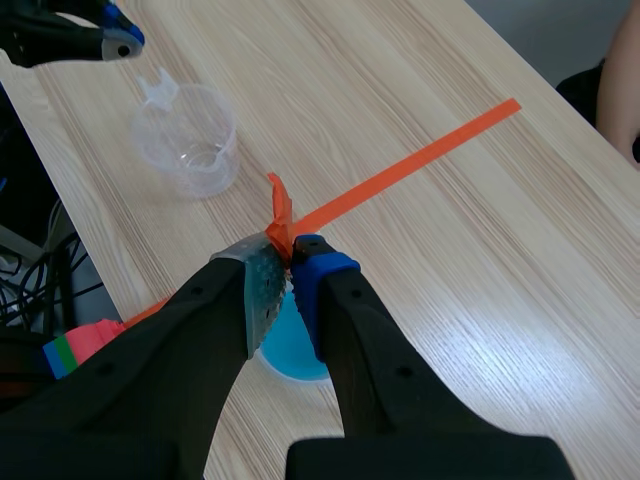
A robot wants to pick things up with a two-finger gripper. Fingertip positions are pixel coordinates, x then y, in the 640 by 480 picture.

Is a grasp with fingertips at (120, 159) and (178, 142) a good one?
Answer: Yes

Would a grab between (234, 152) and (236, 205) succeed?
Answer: No

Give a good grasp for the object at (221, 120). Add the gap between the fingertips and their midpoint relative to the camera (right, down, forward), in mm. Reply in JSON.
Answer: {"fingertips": [[190, 157], [190, 210]], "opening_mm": 57, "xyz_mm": [-129, -52, 371]}

